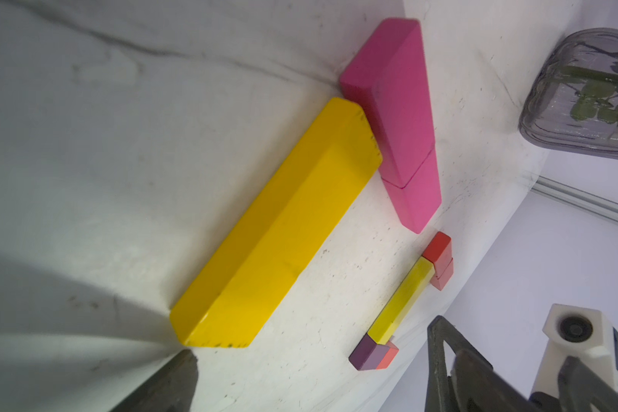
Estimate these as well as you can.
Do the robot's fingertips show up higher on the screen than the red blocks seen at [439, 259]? no
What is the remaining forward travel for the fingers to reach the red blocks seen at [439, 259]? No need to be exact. 147 mm
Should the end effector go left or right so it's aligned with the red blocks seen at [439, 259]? right
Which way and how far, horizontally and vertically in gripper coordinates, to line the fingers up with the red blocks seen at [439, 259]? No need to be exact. right: 110 mm, down: 60 mm
